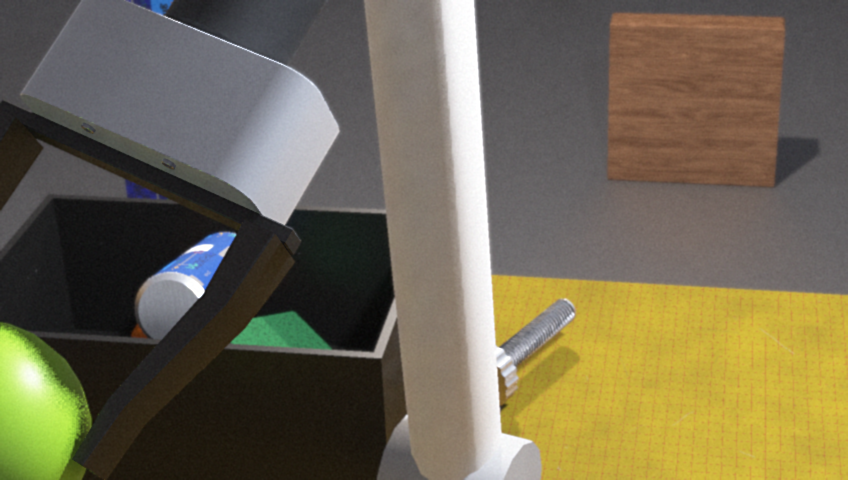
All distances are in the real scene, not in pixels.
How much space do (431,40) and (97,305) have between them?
59.3 centimetres

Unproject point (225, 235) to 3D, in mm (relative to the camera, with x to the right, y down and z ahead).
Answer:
(-145, -3, 1172)

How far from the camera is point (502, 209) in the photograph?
3.371m

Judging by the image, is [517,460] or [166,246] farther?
[166,246]

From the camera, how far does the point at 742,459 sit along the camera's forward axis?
43.07 inches

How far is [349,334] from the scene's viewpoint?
123.1 centimetres

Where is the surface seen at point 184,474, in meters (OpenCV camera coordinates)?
(-0.160, 0.157, 1.074)

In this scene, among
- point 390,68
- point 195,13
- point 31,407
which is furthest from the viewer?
point 390,68

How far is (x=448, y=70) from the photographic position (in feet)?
2.483

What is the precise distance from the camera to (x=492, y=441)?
34.92 inches

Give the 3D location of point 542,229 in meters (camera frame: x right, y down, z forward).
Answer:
(0.242, -0.021, 3.285)

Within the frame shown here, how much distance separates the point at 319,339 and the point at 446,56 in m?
0.466

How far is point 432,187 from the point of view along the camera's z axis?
0.788m

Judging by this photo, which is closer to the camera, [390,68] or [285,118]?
[285,118]

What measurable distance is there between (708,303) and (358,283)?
11.22 inches

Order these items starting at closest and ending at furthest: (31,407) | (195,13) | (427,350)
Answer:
(31,407), (195,13), (427,350)

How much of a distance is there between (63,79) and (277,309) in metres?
0.689

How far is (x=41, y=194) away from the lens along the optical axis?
352.1cm

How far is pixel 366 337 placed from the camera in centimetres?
123.0

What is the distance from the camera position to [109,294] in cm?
125.3

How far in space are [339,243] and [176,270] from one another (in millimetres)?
164

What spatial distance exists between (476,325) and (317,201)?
2.613 metres

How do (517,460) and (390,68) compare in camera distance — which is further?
(517,460)
